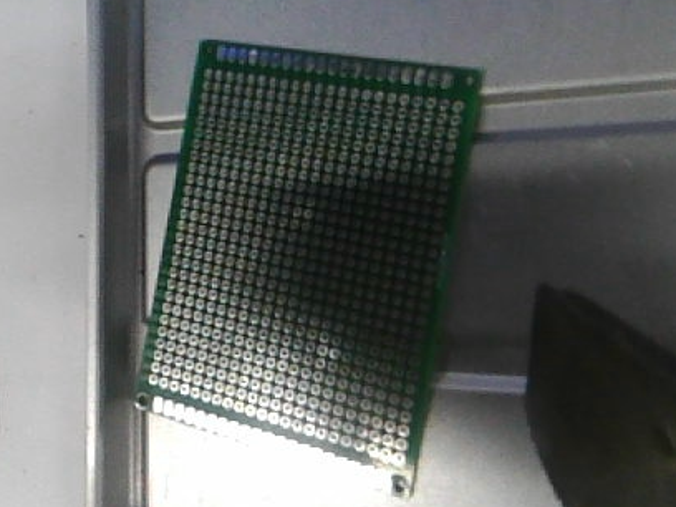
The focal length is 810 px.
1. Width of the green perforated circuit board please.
roughly 6.0 centimetres
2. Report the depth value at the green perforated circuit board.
roughly 16.4 centimetres
